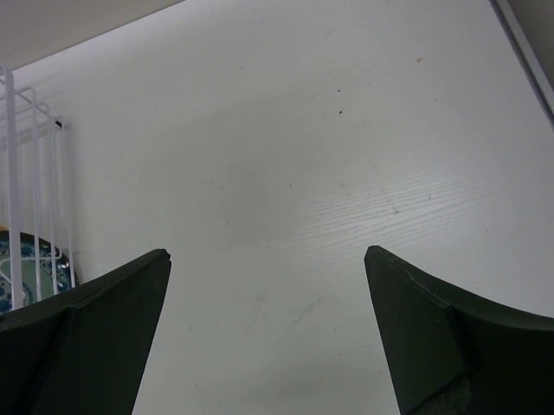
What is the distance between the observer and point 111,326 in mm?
98

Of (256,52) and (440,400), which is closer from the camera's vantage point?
(440,400)

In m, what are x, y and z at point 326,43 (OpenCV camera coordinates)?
(0.061, -0.212, 0.432)

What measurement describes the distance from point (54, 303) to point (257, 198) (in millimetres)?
324

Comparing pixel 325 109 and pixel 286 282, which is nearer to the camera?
pixel 286 282

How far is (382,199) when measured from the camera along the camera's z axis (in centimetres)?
37.8

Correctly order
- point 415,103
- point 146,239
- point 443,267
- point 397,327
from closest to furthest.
point 397,327 → point 443,267 → point 415,103 → point 146,239

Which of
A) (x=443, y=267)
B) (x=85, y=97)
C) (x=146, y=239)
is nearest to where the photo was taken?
(x=443, y=267)

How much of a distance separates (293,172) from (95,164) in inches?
11.00

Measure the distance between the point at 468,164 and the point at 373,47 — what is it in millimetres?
183

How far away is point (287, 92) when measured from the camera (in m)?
0.429

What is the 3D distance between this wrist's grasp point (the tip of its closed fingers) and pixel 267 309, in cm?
24.8

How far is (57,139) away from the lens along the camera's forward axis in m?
0.494

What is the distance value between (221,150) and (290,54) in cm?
15.4

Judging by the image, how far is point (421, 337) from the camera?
0.301 ft

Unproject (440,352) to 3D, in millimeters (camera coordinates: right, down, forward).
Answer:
(38, 34, 81)

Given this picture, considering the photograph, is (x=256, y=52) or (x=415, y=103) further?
(x=256, y=52)

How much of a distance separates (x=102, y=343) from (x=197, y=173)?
35.0 cm

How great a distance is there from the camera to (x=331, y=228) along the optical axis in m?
0.383

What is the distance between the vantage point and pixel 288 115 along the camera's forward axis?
42.3cm

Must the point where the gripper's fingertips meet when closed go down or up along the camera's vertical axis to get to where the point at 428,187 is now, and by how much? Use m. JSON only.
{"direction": "up", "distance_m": 0.044}

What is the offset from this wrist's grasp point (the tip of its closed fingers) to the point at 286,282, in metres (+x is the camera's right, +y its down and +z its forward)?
(0.013, 0.061, 0.232)

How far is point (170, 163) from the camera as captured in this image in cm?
44.4

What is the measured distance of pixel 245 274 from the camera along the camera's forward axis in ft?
1.290

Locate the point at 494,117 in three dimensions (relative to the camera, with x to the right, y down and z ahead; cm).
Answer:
(23.6, -10.2, 37.0)

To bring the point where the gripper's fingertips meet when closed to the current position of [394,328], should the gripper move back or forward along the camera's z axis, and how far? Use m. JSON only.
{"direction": "back", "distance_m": 0.036}

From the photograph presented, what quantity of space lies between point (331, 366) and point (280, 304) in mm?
81
